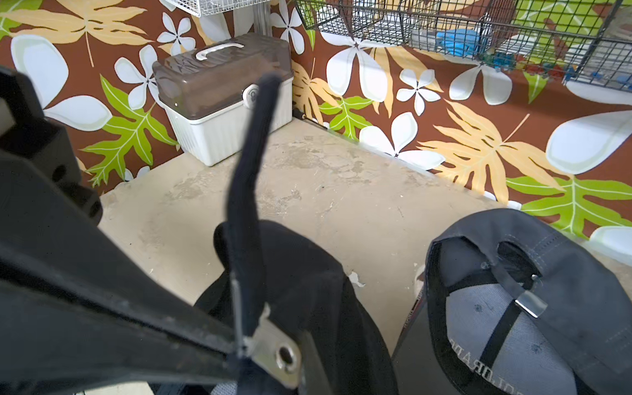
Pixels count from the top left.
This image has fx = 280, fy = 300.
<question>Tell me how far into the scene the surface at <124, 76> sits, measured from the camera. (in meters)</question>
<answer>0.594 m</answer>
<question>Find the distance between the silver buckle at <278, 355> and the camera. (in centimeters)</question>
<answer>7.5 cm</answer>
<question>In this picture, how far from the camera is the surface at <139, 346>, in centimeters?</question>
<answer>6.4 cm</answer>
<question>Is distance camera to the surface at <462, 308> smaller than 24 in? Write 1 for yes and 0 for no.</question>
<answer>1</answer>
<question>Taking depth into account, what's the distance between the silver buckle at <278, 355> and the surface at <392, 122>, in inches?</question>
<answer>27.9 in</answer>
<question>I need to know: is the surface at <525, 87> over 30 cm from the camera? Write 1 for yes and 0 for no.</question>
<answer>1</answer>
